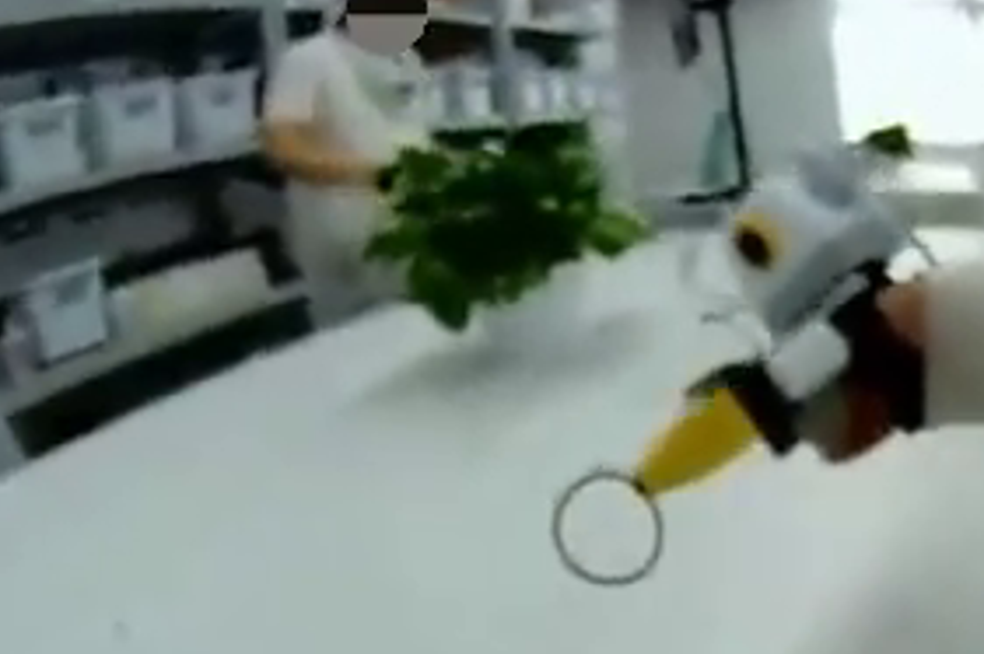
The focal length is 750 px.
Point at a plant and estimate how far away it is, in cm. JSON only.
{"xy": [495, 208], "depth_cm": 85.6}
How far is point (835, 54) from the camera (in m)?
4.55
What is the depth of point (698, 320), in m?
1.09
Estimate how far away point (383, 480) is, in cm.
68.8
